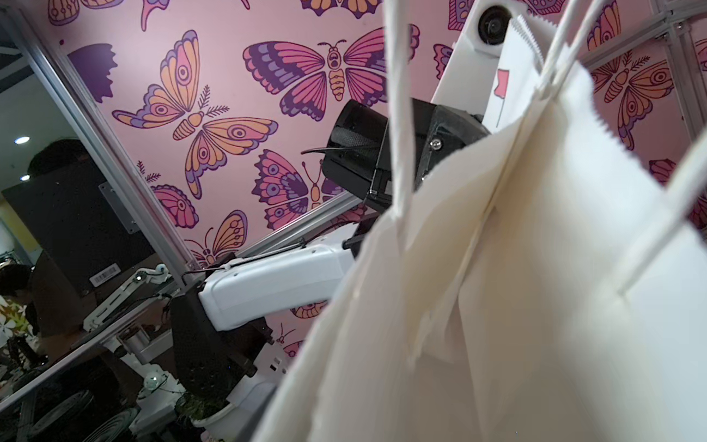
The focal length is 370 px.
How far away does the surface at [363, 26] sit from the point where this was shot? The surface at [363, 26] sits about 64.7 cm away.
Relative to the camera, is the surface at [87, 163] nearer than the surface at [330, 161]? No
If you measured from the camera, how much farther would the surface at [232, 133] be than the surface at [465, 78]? The surface at [232, 133] sits 46.9 cm further back.
